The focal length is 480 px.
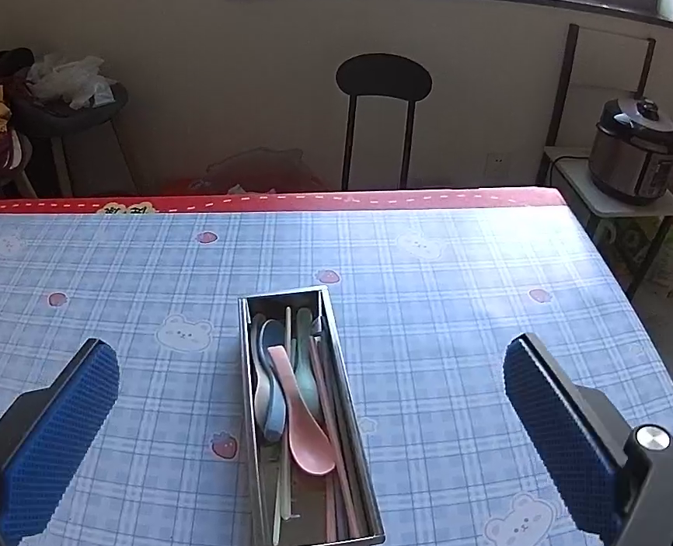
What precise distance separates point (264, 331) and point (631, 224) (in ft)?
4.80

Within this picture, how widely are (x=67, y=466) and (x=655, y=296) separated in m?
2.00

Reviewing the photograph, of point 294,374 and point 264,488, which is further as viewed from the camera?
point 294,374

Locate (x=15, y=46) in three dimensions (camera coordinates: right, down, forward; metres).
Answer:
(-1.005, -0.672, 1.117)

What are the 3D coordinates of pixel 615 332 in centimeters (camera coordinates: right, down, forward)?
(34.8, 8.6, 52.5)

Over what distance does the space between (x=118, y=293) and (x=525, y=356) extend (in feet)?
1.85

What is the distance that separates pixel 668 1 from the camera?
47.22 inches

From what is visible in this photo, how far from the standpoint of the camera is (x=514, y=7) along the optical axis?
1.19 m

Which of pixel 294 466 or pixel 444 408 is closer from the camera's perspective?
pixel 294 466

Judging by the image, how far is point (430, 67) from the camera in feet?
4.28

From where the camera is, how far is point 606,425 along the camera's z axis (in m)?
0.08

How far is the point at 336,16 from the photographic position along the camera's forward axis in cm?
118.3

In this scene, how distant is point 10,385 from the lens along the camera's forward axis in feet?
1.47

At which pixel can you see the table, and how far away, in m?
[125,308], 0.551 m

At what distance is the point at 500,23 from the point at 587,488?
1447 millimetres

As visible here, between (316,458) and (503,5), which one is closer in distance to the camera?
(316,458)

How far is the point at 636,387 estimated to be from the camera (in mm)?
464

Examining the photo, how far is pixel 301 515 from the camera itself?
0.38m
